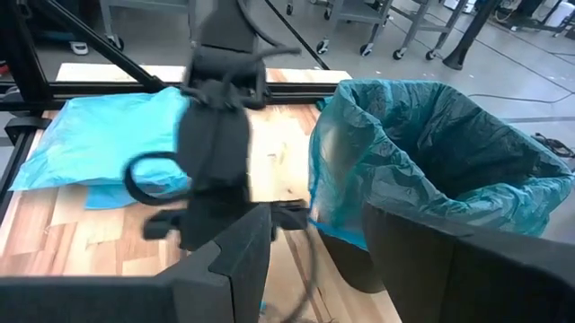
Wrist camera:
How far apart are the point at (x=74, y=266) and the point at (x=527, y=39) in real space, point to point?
Around 6927 millimeters, point to point.
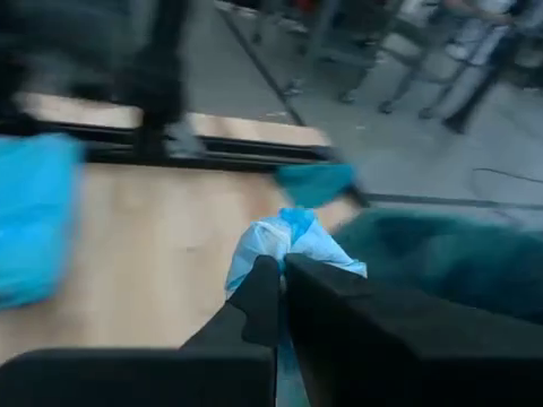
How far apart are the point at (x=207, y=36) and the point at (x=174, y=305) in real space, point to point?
Around 3466 millimeters, point to point.
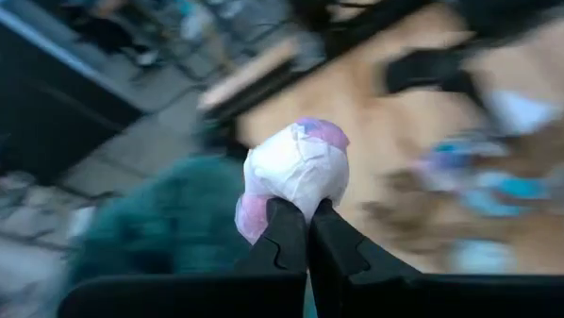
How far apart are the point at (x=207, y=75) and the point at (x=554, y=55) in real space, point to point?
Around 2765 millimeters, point to point.
